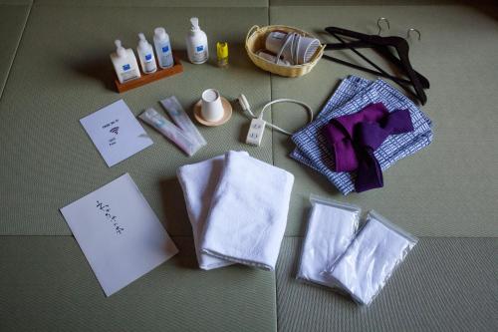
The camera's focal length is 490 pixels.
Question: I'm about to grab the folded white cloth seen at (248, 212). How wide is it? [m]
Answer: 0.21 m

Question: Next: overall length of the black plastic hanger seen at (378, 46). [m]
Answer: 0.40 m

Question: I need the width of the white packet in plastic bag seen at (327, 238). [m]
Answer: 0.12 m

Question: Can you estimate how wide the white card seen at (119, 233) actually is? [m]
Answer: 0.23 m

